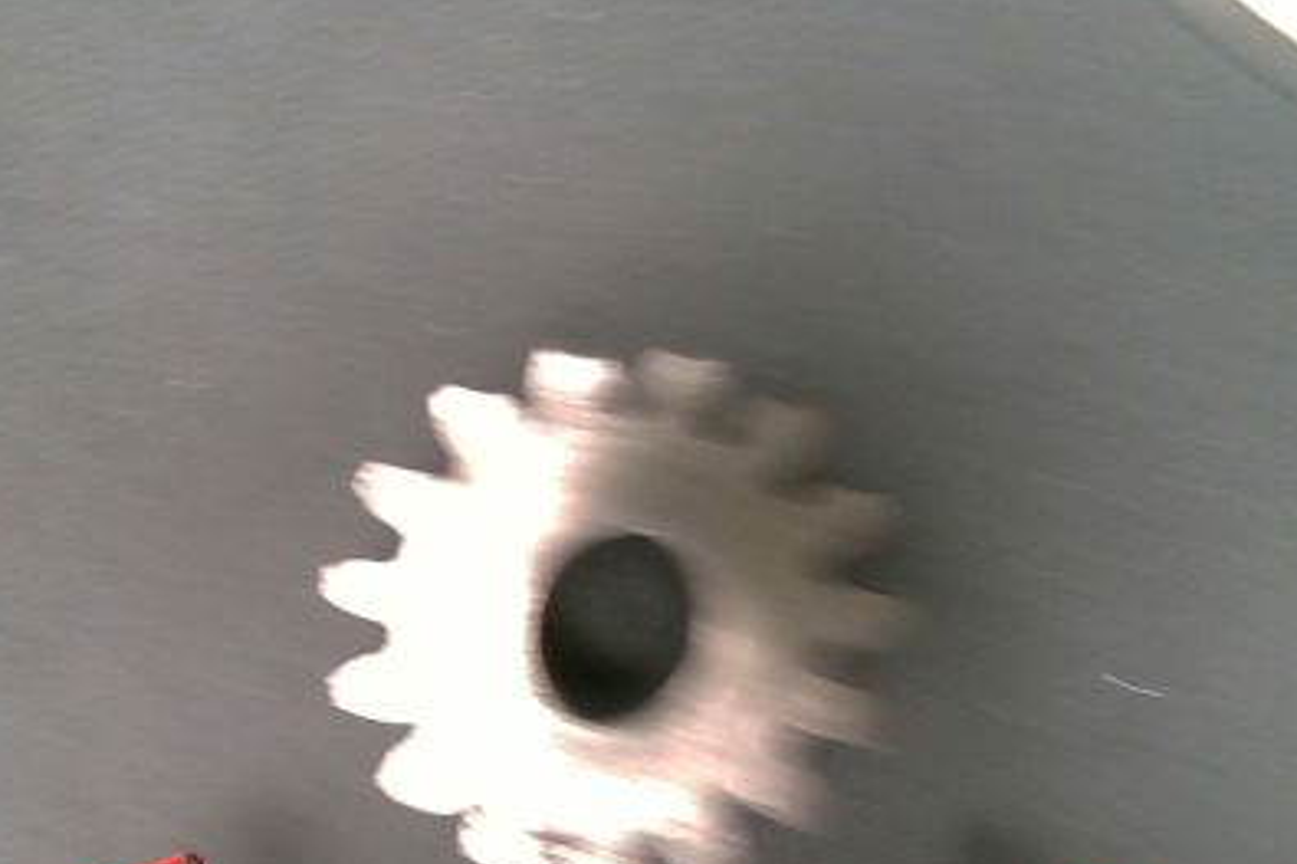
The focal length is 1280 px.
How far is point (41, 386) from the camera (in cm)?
11.8
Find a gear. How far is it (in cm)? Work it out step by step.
Pixel: (651, 454)
Edges: (396, 557), (854, 688)
Size in pixels = √((854 - 396)² + (688 - 557)²) = 476 px
Real size ≈ 3.8 cm
Depth = focal length × real size / size in pixels = 1280 × 3.8 / 476 = 10.2 cm
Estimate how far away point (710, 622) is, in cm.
10.0
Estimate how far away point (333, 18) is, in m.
0.114
